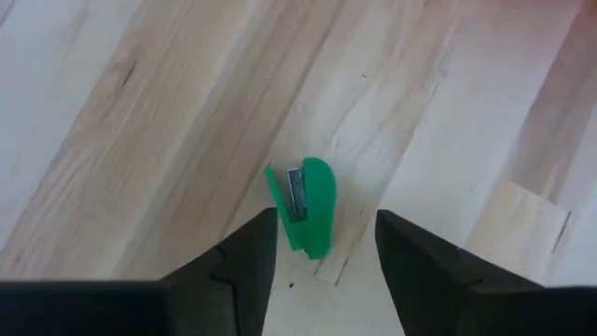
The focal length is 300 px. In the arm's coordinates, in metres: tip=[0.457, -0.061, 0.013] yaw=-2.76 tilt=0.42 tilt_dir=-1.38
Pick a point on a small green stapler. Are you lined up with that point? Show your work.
Small green stapler: pixel (305, 205)
Spot straight below the gripper: (324, 218)
Gap right in the image: about -0.007 m
Gap up in the image: about 0.004 m
Image right, in the arm's axes = (cos(yaw), sin(yaw)) = (cos(-2.76), sin(-2.76)) = (-0.928, -0.372)
Image up, in the arm's axes = (-sin(yaw), cos(yaw)) = (0.372, -0.928)
Move = gap right * image right + gap up * image up = -0.007 * (-0.928, -0.372) + 0.004 * (0.372, -0.928) = (0.008, -0.001) m
Goal = tip + move = (0.457, -0.061) + (0.008, -0.001) = (0.465, -0.062) m
Distance to move = sqrt(0.008^2 + (-0.001)^2) = 0.008 m
Lined up (within 0.02 m)? 0.008 < 0.02, so yes
